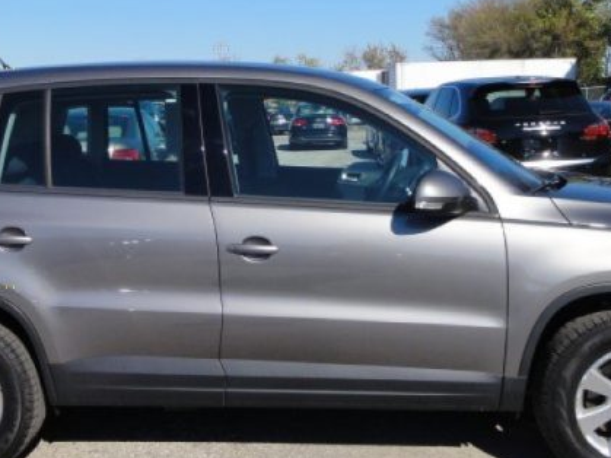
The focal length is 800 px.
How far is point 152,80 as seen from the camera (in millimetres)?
3613

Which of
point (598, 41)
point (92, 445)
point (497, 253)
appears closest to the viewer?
point (497, 253)

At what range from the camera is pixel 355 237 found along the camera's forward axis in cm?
332

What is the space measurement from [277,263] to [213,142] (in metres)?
0.62

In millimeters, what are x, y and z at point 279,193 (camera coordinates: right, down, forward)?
(-114, -155, 3461)

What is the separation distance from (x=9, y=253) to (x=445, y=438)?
221 centimetres

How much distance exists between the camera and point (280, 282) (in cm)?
335

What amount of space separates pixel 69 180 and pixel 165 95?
568 millimetres

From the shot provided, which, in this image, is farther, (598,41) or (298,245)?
(598,41)

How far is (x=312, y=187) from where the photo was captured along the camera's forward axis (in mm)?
3508

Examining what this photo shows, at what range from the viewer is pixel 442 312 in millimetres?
3343

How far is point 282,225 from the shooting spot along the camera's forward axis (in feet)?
11.0

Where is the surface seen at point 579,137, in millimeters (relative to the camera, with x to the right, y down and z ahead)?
(3044, -1016, 8987)

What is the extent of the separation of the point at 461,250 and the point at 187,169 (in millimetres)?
1212

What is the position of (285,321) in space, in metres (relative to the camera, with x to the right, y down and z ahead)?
(-0.09, 0.38, 3.36)

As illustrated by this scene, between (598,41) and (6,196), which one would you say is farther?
(598,41)

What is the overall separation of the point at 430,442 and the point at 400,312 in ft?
2.93

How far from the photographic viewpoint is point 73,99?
11.9 ft

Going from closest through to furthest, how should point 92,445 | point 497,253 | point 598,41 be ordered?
point 497,253 → point 92,445 → point 598,41

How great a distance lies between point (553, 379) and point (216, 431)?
167 cm

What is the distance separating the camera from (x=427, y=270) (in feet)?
10.9

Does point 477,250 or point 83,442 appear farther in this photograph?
point 83,442

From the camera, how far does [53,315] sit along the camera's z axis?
3.42m
